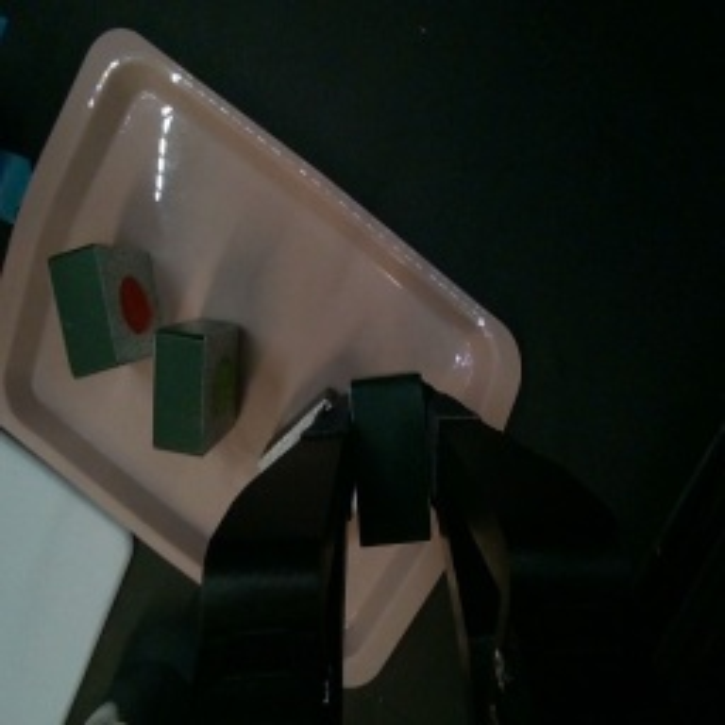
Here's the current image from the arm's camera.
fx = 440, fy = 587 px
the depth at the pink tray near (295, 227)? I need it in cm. 20.6
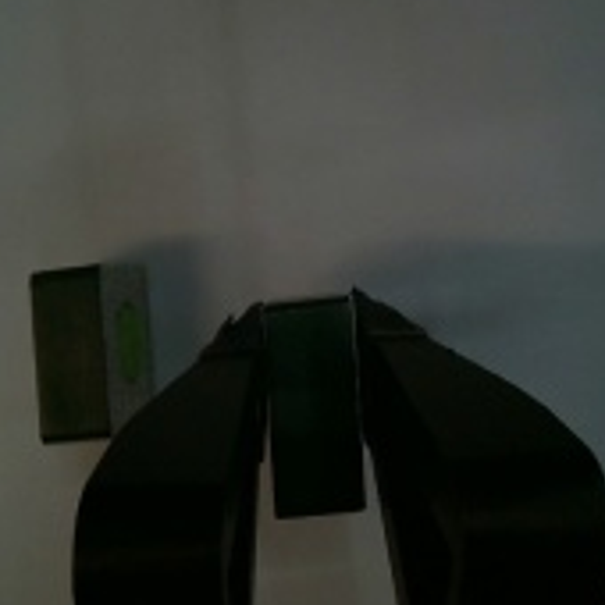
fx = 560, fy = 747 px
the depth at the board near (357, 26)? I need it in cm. 19.4
